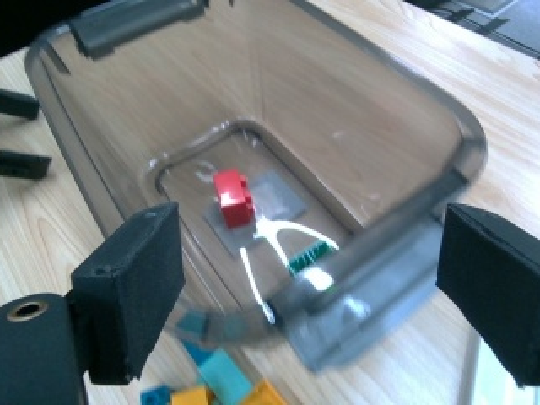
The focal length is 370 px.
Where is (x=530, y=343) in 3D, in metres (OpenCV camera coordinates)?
(0.048, 0.026, 0.065)

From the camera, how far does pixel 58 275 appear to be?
0.281 meters

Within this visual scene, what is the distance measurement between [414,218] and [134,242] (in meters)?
0.109

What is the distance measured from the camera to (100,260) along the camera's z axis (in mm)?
69

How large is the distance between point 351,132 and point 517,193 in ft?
0.494

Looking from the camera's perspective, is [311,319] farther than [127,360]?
Yes

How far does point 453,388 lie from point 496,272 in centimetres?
18.5

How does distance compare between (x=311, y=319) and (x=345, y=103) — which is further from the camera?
(x=345, y=103)

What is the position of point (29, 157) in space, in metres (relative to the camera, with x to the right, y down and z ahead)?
(-0.202, -0.038, 0.312)

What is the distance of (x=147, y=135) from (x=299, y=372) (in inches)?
9.04

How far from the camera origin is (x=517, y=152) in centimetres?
30.9

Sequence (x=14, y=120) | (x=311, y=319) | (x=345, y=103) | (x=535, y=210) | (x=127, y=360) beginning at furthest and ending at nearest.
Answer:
(x=14, y=120), (x=535, y=210), (x=345, y=103), (x=311, y=319), (x=127, y=360)

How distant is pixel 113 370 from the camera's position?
0.069 metres

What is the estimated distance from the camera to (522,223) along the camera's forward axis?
27.2 centimetres

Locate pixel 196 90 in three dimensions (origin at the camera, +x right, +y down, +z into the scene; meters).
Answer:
(-0.064, -0.098, 0.323)

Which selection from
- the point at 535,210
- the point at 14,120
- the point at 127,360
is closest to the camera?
the point at 127,360

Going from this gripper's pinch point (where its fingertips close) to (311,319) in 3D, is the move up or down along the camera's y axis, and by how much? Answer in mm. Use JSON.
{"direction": "down", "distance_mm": 40}

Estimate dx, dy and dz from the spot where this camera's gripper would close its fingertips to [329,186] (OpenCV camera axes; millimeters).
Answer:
(38, -20, 191)

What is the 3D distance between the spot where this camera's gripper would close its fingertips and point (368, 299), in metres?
0.052

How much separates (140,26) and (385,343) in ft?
0.902

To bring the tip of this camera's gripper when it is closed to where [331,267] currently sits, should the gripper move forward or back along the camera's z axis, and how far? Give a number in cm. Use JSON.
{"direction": "forward", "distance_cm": 2.0}

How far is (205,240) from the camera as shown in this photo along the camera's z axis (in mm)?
286

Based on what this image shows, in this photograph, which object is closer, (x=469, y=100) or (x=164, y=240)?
(x=164, y=240)

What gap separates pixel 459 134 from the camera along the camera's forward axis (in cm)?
16.1

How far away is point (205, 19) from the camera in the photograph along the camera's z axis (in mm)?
281

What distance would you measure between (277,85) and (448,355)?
23.3 cm

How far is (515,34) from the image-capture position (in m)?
1.430
